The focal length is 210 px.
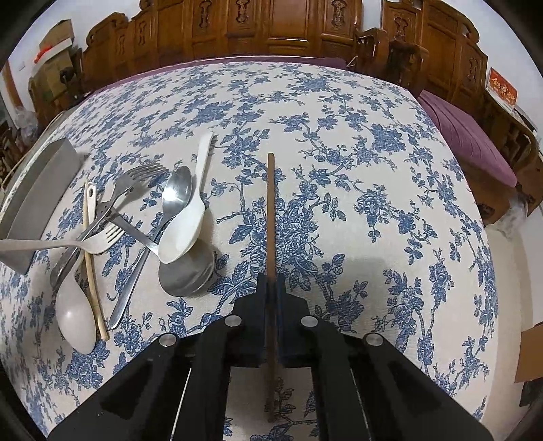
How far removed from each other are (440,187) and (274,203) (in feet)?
0.624

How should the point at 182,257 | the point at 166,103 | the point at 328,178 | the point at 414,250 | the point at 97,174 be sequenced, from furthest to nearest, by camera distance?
the point at 166,103 → the point at 97,174 → the point at 328,178 → the point at 414,250 → the point at 182,257

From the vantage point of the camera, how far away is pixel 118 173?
0.191 metres

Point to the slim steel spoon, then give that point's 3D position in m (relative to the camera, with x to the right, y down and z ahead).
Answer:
[176,190], at (-0.075, -0.031, 0.154)

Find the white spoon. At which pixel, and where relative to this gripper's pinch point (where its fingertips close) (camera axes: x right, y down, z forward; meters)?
(183,231), offset (-0.061, -0.035, 0.006)

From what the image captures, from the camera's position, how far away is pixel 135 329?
0.111m

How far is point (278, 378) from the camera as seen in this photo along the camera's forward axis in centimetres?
10.0

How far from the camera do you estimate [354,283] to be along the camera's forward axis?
128 mm

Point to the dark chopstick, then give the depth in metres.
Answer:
[270, 210], 0.157 metres

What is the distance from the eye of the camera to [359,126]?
0.733 ft

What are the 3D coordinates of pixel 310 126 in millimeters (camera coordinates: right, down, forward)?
(46, -120, 219)

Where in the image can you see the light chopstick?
(91,271)

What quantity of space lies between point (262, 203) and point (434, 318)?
6.42 inches

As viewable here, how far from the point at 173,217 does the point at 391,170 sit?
0.210 meters

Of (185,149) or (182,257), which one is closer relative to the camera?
(182,257)

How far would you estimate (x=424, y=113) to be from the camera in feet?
0.906

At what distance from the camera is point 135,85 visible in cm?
38.7

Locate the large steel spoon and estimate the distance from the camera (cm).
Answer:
(187,275), 11.4 cm

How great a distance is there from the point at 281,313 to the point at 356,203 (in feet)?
0.381

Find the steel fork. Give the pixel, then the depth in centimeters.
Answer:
(136, 176), 16.8 centimeters

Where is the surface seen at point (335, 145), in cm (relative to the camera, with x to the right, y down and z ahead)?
(6.9, -8.9, 20.0)

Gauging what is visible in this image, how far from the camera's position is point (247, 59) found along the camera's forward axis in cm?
72.9
